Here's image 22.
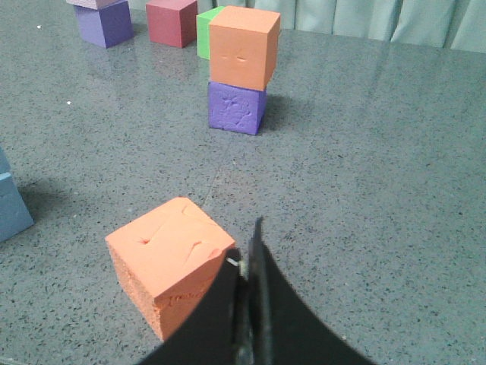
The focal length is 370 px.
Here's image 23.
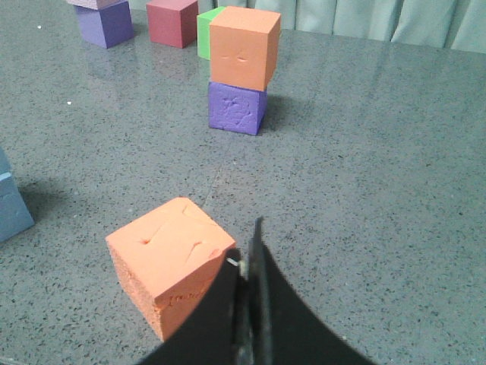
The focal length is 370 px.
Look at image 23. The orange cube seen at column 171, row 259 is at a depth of 23.5 cm.
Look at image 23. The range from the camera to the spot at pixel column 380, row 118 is 47.9 cm.
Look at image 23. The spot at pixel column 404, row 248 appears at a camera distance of 32.3 cm.
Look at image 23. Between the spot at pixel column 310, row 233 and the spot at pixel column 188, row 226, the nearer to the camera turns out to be the spot at pixel column 188, row 226.
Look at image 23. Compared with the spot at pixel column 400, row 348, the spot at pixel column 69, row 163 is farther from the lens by 13.2 cm.
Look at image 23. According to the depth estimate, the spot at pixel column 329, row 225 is 34.0 cm from the camera.
